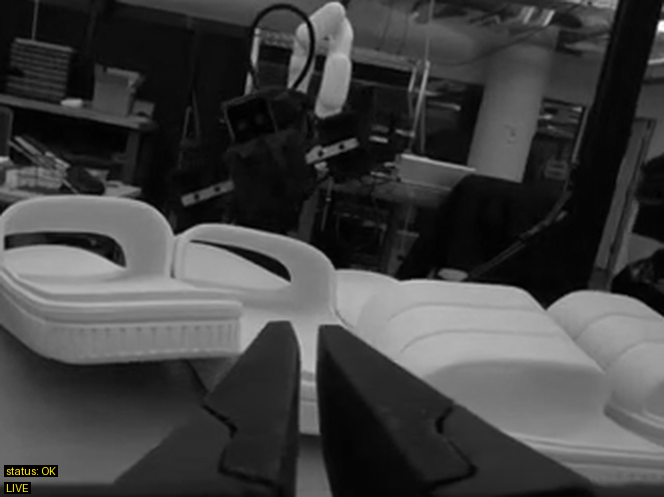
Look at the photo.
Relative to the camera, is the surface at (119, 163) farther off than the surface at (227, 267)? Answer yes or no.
Yes.

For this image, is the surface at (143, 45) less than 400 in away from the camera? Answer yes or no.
Yes.

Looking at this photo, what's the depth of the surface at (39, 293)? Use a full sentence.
From the look of it, the surface at (39, 293) is 10.0 in from the camera.

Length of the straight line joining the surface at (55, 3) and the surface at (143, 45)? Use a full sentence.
A straight line from the surface at (55, 3) to the surface at (143, 45) would be 29.4 in long.

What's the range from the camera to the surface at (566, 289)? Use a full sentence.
Measured from the camera, the surface at (566, 289) is 31.3 in away.

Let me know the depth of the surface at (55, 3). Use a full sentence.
Along the camera's viewing axis, the surface at (55, 3) is 189.1 in out.

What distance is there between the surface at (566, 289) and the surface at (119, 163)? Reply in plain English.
Straight-line distance, the surface at (566, 289) to the surface at (119, 163): 184.8 in.

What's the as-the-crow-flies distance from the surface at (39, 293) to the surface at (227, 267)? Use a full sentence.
The estimated distance from the surface at (227, 267) to the surface at (39, 293) is 4.8 in.

